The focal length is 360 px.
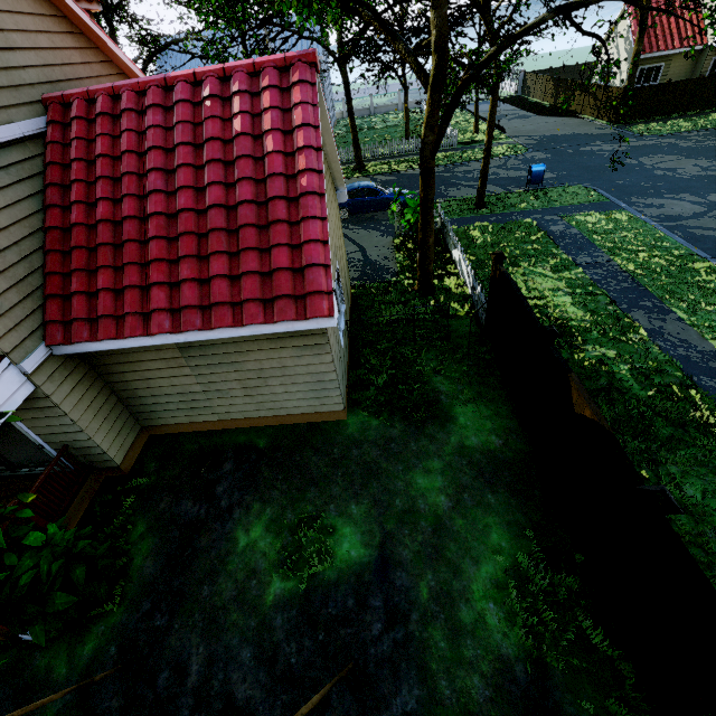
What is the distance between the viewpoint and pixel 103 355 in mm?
7238

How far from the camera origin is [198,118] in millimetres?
6547

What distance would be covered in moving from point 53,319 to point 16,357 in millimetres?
831

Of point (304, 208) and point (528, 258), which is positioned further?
point (528, 258)

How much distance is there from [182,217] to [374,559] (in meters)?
6.80

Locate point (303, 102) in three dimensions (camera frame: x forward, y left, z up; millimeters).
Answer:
(6285, 953, 4488)

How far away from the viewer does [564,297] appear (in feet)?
36.7

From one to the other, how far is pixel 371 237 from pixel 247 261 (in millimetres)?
11511

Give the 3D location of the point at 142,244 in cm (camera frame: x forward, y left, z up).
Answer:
(643, 387, 204)

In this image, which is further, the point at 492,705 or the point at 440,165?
the point at 440,165

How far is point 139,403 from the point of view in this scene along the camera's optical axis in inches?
321

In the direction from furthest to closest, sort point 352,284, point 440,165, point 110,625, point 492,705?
point 440,165, point 352,284, point 110,625, point 492,705

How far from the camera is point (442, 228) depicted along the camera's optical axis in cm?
1533

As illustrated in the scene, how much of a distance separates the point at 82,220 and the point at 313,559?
735cm

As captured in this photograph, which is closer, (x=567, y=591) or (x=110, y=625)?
(x=567, y=591)

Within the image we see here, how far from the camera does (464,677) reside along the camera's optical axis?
480 centimetres

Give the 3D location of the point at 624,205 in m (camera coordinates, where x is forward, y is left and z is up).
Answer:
(16.05, -11.96, 6.84)

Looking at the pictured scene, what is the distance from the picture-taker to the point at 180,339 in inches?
250

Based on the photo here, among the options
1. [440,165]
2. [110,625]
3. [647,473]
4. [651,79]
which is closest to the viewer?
[110,625]

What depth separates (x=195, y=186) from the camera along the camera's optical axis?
638 cm

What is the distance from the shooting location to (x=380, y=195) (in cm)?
1812

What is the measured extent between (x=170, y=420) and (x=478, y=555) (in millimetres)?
7210

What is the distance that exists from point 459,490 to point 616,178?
20.3m
